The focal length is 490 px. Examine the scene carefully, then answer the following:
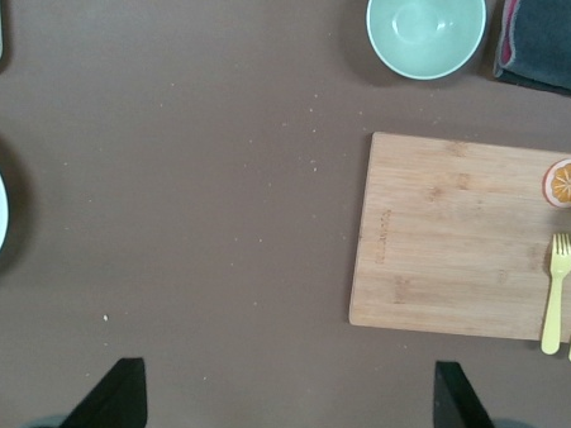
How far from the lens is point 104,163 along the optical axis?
58.8 centimetres

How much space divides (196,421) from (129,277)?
21.7 centimetres

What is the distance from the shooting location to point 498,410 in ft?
2.114

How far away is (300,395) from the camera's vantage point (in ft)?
2.150

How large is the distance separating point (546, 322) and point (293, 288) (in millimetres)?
317

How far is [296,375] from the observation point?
647 mm

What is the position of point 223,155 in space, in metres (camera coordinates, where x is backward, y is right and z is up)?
(-0.575, -0.071, 0.069)

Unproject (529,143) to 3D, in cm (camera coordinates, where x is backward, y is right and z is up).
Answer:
(-54.7, 28.6, 8.2)

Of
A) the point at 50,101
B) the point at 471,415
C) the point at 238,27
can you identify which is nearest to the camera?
the point at 471,415

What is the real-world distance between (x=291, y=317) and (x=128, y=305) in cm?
20.5

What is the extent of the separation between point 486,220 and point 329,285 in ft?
0.671

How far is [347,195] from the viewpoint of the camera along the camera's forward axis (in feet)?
1.897

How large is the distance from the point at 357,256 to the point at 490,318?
186 mm

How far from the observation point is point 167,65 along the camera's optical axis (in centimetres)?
55.2

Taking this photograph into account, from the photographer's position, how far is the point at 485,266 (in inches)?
22.62

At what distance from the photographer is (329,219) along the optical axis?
58.8 cm

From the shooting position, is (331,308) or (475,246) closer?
(475,246)

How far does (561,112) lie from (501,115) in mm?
70

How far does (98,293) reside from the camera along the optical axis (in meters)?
0.632

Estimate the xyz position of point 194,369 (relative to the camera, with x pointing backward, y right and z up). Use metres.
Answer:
(-0.653, -0.117, -0.200)

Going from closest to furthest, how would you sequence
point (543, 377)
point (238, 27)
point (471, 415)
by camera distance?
point (471, 415)
point (238, 27)
point (543, 377)

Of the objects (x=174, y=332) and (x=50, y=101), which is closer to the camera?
(x=50, y=101)
